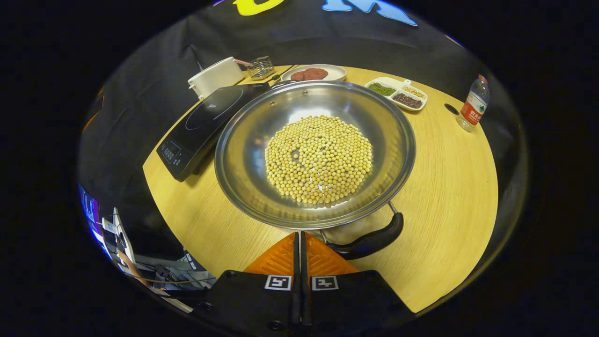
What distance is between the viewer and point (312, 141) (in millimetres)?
237

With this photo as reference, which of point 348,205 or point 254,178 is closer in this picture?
point 348,205

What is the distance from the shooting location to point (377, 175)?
18.1 centimetres

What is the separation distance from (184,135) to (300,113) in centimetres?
29.5

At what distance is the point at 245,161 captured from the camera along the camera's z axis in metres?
0.222

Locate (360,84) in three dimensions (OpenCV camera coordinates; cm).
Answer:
(17.4, -29.1, 34.4)

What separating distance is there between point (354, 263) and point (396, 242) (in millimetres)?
65

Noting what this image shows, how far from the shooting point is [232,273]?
0.207ft

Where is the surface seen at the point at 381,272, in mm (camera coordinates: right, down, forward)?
(105, 148, 132)

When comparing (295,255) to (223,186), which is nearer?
(295,255)

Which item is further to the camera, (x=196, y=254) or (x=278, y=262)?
(x=196, y=254)

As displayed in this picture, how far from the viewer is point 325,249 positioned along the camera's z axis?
0.351 feet

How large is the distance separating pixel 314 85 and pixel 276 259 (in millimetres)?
295

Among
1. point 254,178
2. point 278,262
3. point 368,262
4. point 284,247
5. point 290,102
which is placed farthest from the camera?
point 290,102

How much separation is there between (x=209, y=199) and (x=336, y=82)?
1.117 feet

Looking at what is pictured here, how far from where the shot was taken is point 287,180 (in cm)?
21.5

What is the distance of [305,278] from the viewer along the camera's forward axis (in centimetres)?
7.0

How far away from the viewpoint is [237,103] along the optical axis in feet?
0.994

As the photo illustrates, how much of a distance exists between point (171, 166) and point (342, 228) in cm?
35.3

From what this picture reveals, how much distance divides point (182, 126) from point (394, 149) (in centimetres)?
50.5

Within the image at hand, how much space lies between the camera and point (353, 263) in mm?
150

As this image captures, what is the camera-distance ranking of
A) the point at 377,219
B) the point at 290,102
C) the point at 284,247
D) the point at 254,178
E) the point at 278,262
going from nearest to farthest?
the point at 278,262
the point at 284,247
the point at 377,219
the point at 254,178
the point at 290,102

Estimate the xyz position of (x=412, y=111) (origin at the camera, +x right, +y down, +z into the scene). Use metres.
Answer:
(0.264, -0.164, 0.254)
